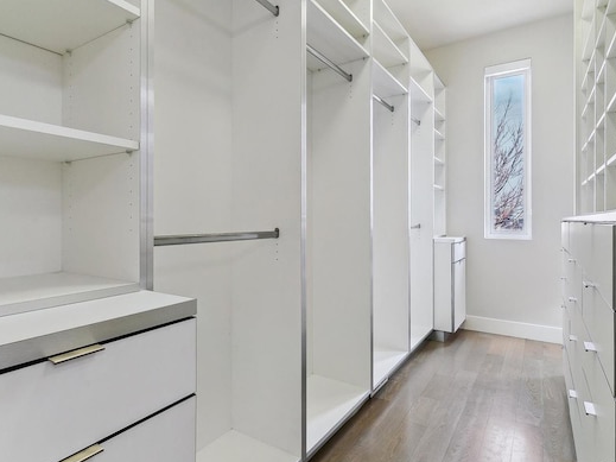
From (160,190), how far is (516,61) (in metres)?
3.64

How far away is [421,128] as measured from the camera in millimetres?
3524

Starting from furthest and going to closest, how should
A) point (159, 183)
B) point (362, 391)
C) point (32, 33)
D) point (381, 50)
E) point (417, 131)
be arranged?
point (417, 131) > point (381, 50) > point (362, 391) > point (159, 183) > point (32, 33)

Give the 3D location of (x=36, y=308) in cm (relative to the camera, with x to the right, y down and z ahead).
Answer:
(-60, 17, 80)

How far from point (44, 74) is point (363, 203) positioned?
1.66 meters

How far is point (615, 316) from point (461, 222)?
10.3 feet

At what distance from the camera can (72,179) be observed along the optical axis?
44.7 inches

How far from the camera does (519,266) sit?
3.66 meters

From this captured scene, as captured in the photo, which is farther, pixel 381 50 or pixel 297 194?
pixel 381 50

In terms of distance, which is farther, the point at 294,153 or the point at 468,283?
the point at 468,283

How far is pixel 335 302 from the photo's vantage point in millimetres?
2384

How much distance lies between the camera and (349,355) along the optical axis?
2.34 metres

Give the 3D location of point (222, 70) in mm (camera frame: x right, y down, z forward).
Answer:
(-409, -764, 1738)

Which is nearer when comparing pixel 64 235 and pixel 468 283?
pixel 64 235

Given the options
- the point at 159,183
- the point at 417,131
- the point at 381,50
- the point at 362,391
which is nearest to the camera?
the point at 159,183

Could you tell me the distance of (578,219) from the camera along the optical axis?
1.57 metres

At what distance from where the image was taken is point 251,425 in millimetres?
1743

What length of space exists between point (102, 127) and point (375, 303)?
97.7 inches

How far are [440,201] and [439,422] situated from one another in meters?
2.40

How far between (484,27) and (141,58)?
11.9 ft

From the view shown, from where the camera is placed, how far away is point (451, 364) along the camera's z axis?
2.96 m

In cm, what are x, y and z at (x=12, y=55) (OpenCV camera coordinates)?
(-85, -50, 102)

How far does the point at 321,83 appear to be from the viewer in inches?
94.3
